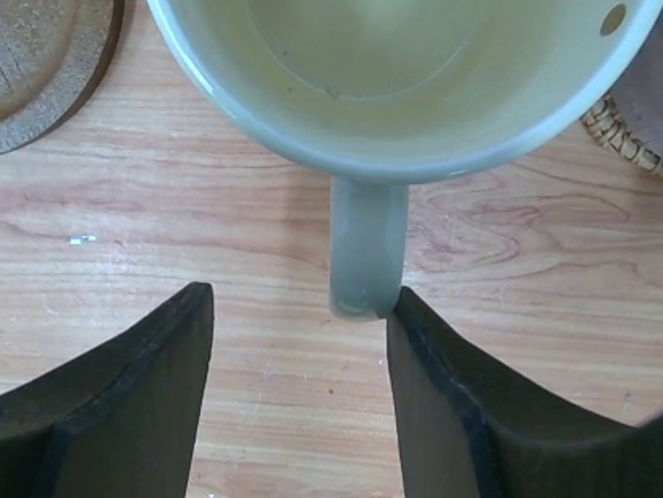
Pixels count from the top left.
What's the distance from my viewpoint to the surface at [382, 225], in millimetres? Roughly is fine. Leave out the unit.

113

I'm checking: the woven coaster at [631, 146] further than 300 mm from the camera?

No

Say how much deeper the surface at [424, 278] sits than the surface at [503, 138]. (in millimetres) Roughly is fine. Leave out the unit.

115

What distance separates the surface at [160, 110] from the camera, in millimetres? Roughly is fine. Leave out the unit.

194

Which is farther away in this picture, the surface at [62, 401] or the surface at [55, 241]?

surface at [55, 241]

